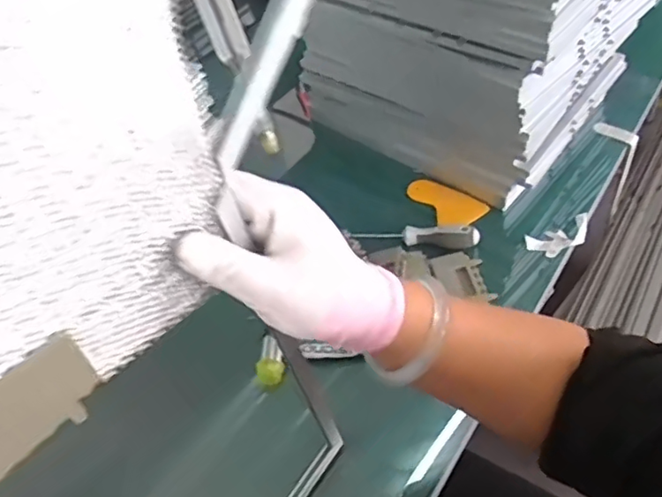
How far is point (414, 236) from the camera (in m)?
0.70
